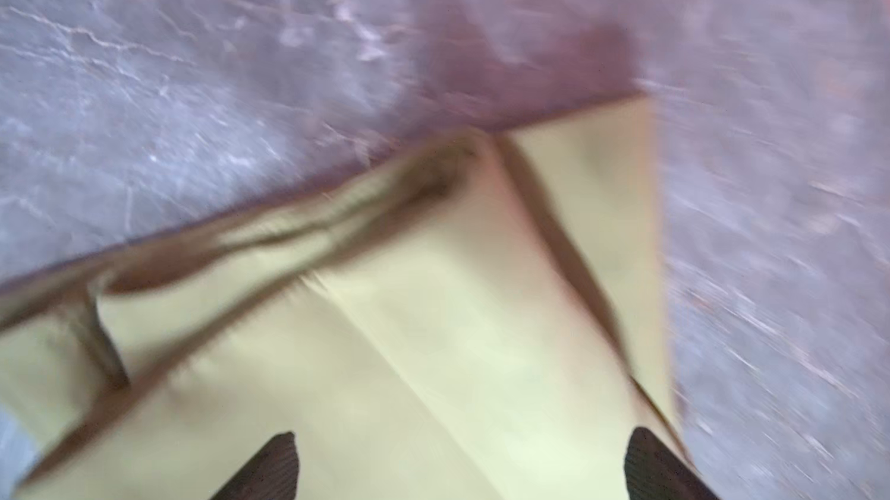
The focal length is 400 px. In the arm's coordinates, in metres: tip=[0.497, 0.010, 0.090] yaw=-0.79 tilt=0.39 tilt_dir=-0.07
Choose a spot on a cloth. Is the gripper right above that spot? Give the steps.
Cloth: at (499, 359)
Where the gripper would land: (419, 343)
Gap right in the picture ≈ 0.026 m
Gap up in the picture ≈ -0.005 m
Picture right, in the arm's axes = (cos(yaw), sin(yaw)) = (cos(-0.79), sin(-0.79)) = (0.704, -0.710)
Picture up, in the arm's axes = (-sin(yaw), cos(yaw)) = (0.710, 0.704)
Move = gap right × picture right + gap up × picture up = 0.026 × (0.704, -0.710) + (-0.005) × (0.710, 0.704) = (0.015, -0.022) m
Goal = tip + move = (0.497, 0.010) + (0.015, -0.022) = (0.512, -0.012) m
Length of the move = √(0.015² + (-0.022)²) = 0.027 m
Lined up (within 0.02 m)? 0.027 ≥ 0.02, so no
